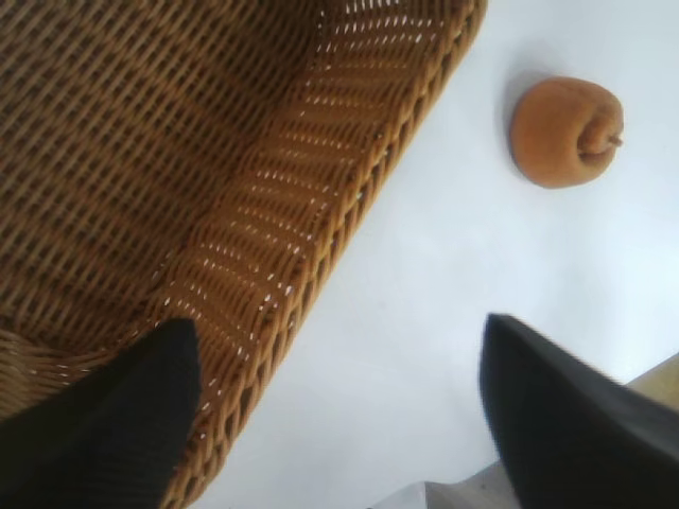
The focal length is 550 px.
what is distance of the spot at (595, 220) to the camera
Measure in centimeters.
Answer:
48.8 cm
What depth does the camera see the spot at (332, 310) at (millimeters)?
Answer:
353 mm
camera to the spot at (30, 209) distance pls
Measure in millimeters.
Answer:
238 mm
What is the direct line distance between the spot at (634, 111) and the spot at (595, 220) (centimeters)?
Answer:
10.3 cm
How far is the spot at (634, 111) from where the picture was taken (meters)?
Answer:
0.491 m
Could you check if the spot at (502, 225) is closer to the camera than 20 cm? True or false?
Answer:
false
